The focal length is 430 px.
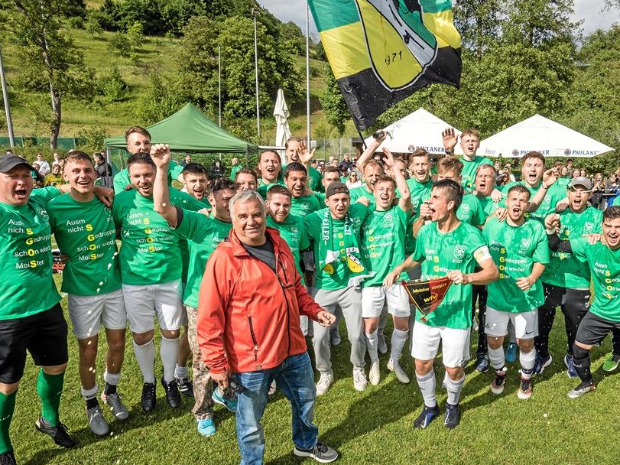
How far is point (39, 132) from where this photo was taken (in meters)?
31.9

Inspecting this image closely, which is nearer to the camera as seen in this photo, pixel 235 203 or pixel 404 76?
pixel 235 203

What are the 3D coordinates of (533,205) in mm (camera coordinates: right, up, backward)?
(2760, 339, -5087)

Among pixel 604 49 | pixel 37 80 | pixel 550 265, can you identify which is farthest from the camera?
pixel 604 49

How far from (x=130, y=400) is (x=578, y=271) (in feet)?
17.0

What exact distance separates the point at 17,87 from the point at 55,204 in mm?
33366

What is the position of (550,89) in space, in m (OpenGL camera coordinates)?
(11.46, 6.81, -19.37)

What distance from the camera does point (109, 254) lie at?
4.18 meters

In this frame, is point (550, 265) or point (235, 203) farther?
point (550, 265)

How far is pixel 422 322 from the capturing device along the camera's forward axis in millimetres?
3981

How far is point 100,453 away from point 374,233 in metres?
3.30

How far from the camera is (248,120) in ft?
151

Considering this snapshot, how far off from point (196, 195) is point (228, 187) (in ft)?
4.82

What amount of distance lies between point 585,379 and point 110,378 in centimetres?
505

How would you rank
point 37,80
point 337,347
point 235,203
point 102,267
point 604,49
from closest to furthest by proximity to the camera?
point 235,203 → point 102,267 → point 337,347 → point 37,80 → point 604,49

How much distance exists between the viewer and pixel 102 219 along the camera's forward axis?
4118 millimetres

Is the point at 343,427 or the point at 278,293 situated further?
the point at 343,427

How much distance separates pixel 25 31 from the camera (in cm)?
2148

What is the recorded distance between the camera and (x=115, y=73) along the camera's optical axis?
53163 millimetres

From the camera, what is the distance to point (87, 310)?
13.5ft

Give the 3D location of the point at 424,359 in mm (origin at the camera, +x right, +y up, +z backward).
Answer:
(1089, -1197, -4015)

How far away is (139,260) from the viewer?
13.9 feet

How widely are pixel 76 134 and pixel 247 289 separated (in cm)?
4074
